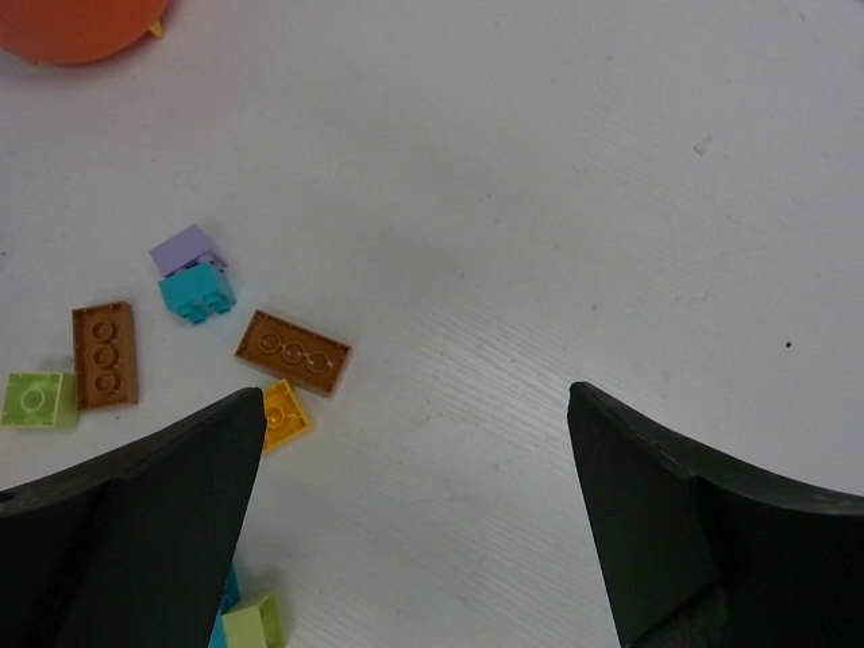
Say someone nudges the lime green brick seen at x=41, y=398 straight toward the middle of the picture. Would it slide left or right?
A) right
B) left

A) right

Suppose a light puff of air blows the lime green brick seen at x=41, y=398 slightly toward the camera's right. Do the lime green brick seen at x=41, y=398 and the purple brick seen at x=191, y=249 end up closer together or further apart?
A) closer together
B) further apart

A) closer together

